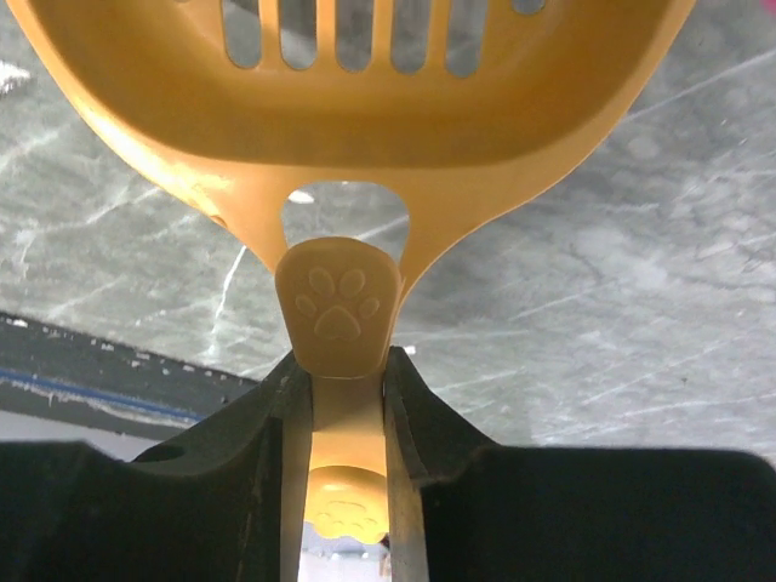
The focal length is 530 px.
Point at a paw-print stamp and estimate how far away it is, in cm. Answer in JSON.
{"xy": [337, 306], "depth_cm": 10.3}
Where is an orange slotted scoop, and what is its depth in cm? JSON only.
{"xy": [234, 133], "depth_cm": 9.4}
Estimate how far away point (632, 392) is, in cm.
27.9
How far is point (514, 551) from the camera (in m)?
0.031
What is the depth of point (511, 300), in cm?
20.7
